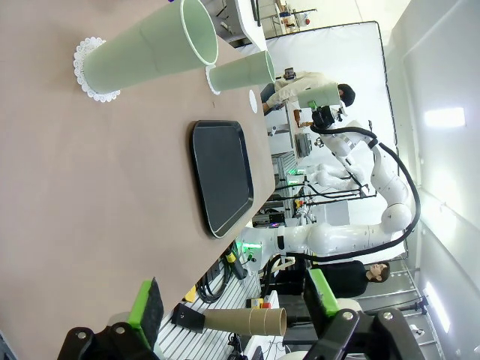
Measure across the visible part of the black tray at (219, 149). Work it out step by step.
True size ≈ 28.1 cm
Edges: (213, 120), (232, 225)
Size in the image = √((232 − 213)² + (225 − 120)²) = 107 px
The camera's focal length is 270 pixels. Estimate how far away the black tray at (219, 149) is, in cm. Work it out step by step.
Depth = focal length × true size / size in the image = 270 × 28.1 / 107 = 70.9 cm
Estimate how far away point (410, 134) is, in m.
4.007
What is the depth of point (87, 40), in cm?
29.1
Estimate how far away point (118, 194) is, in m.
0.338
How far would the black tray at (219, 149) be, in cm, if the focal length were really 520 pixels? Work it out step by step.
Depth = focal length × true size / size in the image = 520 × 28.1 / 107 = 136.6 cm
